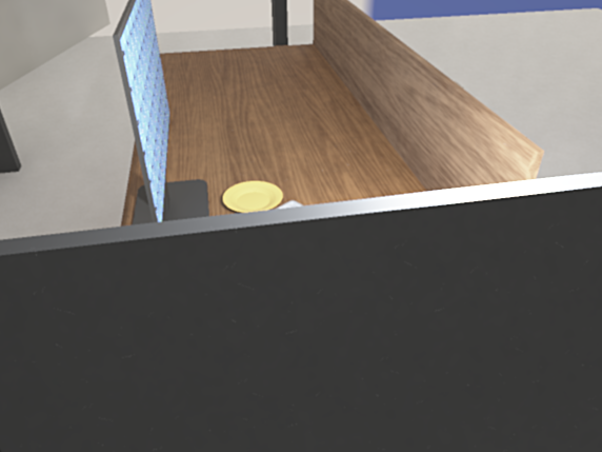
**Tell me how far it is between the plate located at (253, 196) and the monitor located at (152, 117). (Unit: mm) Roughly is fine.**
339

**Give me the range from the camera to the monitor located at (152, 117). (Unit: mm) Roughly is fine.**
955

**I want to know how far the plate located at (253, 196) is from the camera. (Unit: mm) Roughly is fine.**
1218

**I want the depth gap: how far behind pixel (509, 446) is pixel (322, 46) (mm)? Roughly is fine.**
1472

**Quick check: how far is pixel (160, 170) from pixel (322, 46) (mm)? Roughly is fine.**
1363

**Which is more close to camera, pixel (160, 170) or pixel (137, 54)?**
pixel (137, 54)

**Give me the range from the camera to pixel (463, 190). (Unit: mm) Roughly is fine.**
426

